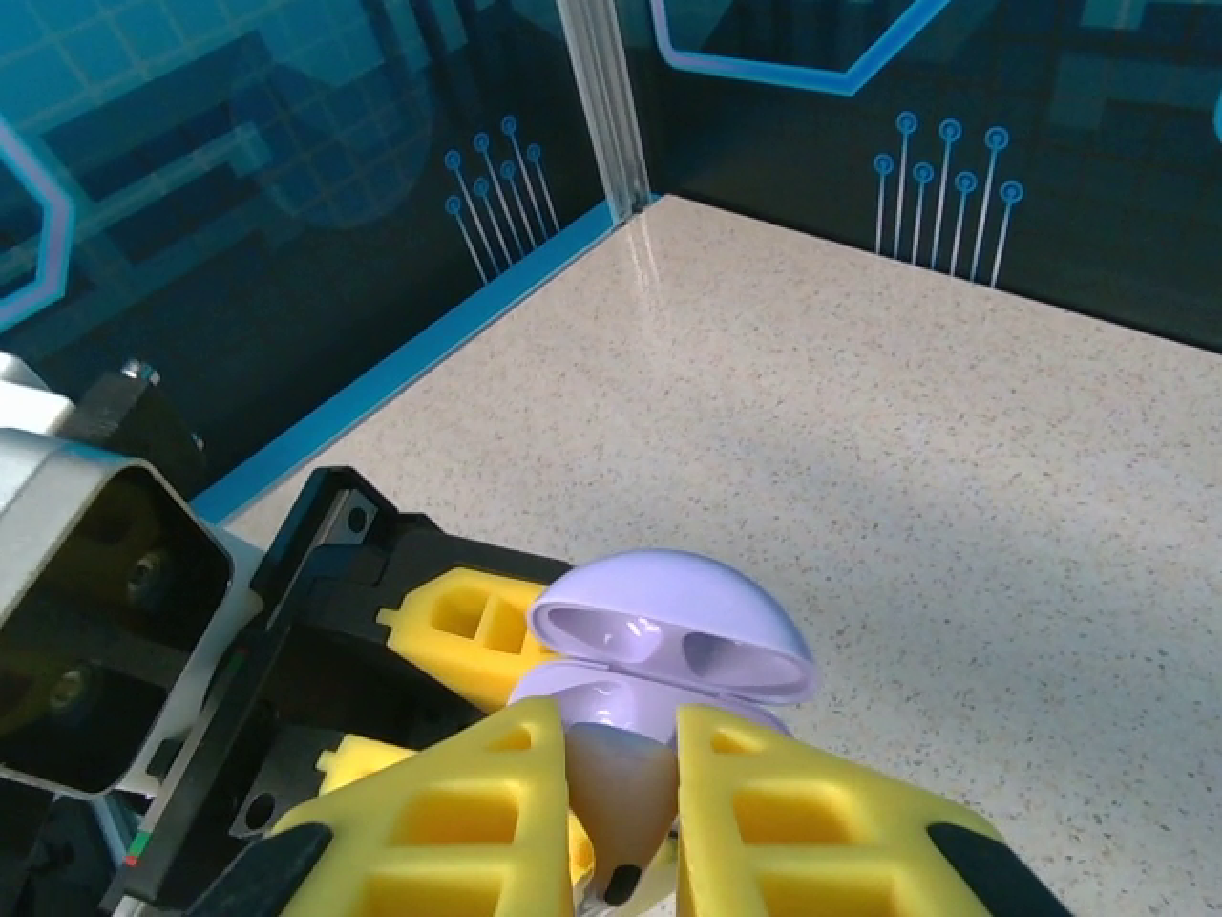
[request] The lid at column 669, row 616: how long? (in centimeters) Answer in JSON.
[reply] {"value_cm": 4.1}
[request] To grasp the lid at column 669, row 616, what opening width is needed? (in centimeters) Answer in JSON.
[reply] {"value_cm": 2.2}
